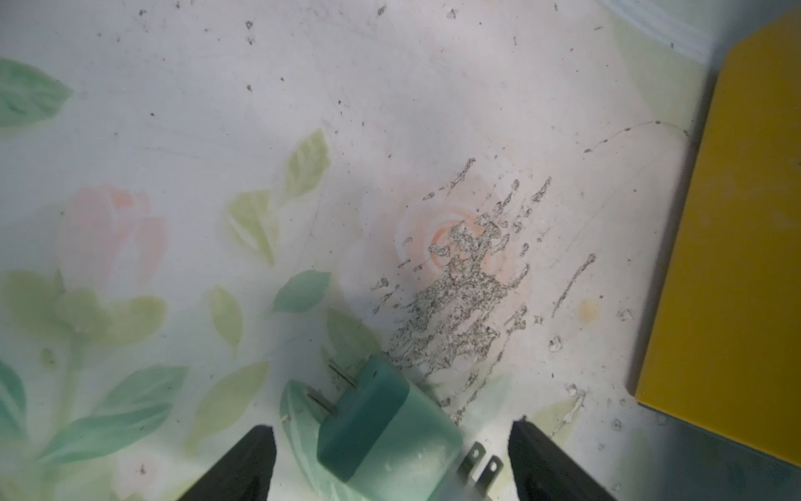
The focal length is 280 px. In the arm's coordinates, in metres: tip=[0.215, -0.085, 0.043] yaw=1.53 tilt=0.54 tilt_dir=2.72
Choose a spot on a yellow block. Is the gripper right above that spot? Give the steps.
Yellow block: at (721, 369)
Spot straight below the gripper: (375, 383)
Offset right in the picture: about 0.150 m
Offset up in the picture: about 0.008 m
Picture right, in the arm's axes = (cos(yaw), sin(yaw)) = (cos(1.53), sin(1.53)) = (0.041, 0.999)
Picture up, in the arm's axes = (-sin(yaw), cos(yaw)) = (-0.999, 0.041)
Move = offset right * picture right + offset up * picture up = 0.150 * (0.041, 0.999) + 0.008 * (-0.999, 0.041) = (-0.002, 0.150) m
New position = tip + move = (0.215, -0.085) + (-0.002, 0.150) = (0.213, 0.065) m
Distance to move = sqrt((-0.002)^2 + 0.150^2) = 0.150 m
Lined up (within 0.02 m)? 0.150 >= 0.02, so no
